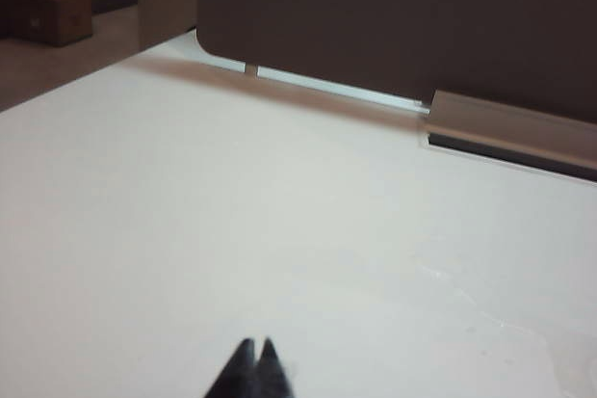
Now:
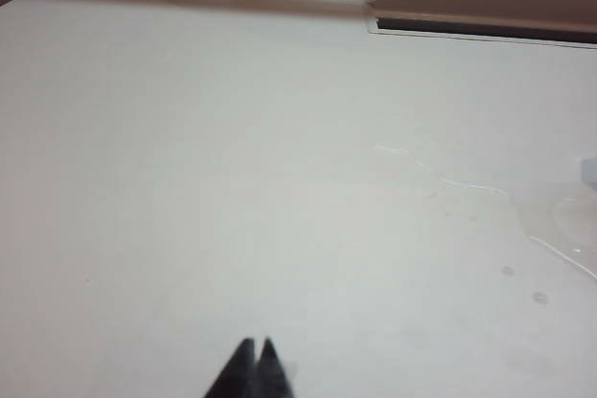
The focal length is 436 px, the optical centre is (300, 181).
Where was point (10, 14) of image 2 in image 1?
[100, 79]
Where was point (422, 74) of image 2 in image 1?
[468, 197]
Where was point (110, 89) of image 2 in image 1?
[177, 165]
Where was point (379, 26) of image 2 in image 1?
[430, 141]
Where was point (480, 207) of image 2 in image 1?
[517, 352]
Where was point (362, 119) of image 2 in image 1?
[406, 233]
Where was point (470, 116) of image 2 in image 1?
[513, 249]
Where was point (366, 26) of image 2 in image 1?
[417, 139]
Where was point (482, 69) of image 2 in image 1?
[528, 202]
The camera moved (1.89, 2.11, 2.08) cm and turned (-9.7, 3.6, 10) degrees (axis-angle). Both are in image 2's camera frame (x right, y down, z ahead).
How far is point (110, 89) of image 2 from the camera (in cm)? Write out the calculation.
In image 1: (177, 165)
Lens distortion: small
Corrected for the turn = (177, 165) rotated by (9.7, -3.6, -10) degrees = (137, 114)
Shift in x = 137 - 110 = 27 px
Pixels from centre = 137 - 300 = -163 px
Depth = (focal length * move right - pixels from centre * move ahead) / shift = (436 * 1.89 - (-163) * 2.08) / 27 = (824.04 - (-339.04)) / 27 = 1163.08 / 27 = 43.1 cm
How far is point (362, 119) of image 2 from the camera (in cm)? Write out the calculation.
In image 1: (406, 233)
Lens distortion: small
Corrected for the turn = (406, 233) rotated by (9.7, -3.6, -10) degrees = (378, 143)
Shift in y = 143 - 119 = 24 px
Pixels from centre = 143 - 181 = -38 px
Depth = (focal length * move down - pixels from centre * move ahead) / shift = (436 * 2.11 - (-38) * 2.08) / 24 = (919.96 - (-79.04)) / 24 = 999 / 24 = 41.6 cm
